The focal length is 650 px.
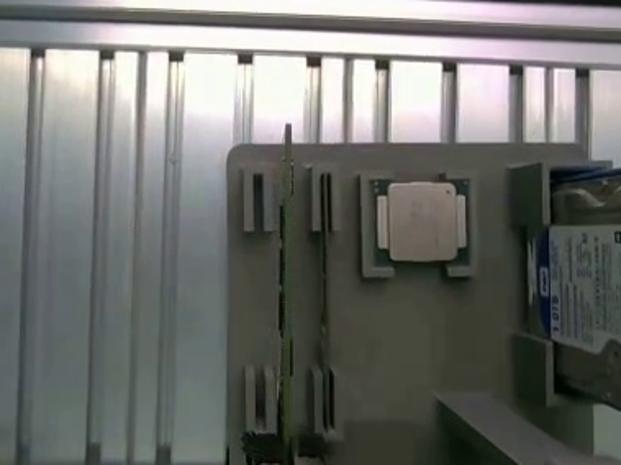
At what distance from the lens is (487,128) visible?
0.384 m

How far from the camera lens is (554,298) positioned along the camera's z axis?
1.124 feet

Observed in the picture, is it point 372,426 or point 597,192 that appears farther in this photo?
point 372,426

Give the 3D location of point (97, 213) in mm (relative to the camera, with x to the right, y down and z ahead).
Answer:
(-121, -11, 359)

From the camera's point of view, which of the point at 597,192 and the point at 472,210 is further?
the point at 472,210

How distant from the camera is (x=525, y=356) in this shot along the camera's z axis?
1.199 feet

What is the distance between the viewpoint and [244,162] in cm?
36.2

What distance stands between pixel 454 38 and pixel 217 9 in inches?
5.53

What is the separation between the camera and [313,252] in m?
0.364

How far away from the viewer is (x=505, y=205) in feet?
1.244

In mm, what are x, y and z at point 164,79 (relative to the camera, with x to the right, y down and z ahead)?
(-84, -88, 364)

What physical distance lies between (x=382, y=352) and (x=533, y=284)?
91 millimetres

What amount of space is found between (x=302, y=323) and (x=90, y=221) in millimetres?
133

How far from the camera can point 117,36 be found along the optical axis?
1.182 ft

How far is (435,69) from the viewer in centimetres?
38.2

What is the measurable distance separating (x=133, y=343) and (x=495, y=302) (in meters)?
0.207

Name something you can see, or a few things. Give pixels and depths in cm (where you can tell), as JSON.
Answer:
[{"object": "grey holder tray", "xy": [387, 338], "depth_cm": 36.9}, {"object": "ram", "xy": [289, 306]}]

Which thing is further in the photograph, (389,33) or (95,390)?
(389,33)
